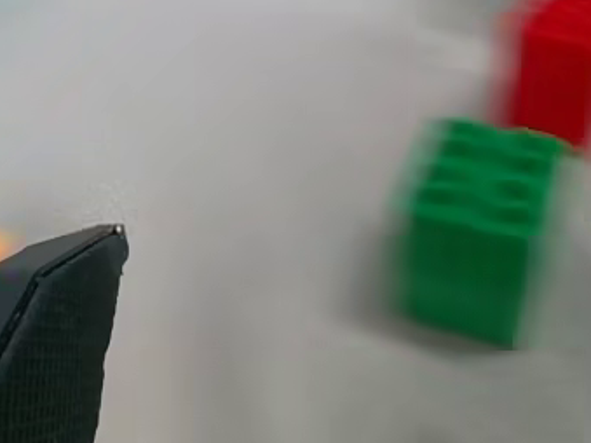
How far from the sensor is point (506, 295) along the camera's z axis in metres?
0.145

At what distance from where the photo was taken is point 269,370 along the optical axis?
15.7cm

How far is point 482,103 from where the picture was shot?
218 mm

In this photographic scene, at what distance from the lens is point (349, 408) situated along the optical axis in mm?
149

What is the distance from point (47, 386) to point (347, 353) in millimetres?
95

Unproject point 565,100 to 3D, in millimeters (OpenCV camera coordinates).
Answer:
(75, -34, 188)

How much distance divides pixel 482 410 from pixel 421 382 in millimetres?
14

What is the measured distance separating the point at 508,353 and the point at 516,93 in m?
0.079

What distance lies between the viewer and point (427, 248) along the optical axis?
146mm

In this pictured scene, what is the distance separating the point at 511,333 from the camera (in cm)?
15.2

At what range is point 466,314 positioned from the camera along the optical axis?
0.153m

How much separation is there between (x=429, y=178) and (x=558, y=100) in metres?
0.067

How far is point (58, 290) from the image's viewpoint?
78 mm

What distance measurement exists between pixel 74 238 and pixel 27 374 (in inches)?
1.15

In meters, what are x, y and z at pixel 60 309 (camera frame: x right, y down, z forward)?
(-0.027, 0.010, 0.078)

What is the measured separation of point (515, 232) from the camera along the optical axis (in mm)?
135

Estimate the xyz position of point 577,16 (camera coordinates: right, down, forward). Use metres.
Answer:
(0.077, -0.056, 0.184)
